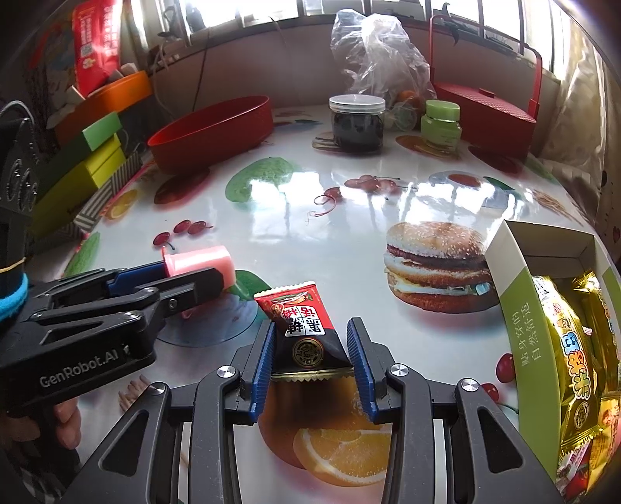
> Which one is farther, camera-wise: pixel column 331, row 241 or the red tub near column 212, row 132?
The red tub near column 212, row 132.
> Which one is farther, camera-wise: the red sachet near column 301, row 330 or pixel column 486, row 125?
Pixel column 486, row 125.
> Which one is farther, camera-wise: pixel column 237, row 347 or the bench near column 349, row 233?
The bench near column 349, row 233.
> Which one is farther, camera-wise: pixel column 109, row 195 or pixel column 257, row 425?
Pixel column 109, row 195.
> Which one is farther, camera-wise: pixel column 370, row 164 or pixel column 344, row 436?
Pixel column 370, row 164.
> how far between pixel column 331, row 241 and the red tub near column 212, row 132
22 cm.
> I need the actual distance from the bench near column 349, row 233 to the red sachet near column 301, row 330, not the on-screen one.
9 cm.
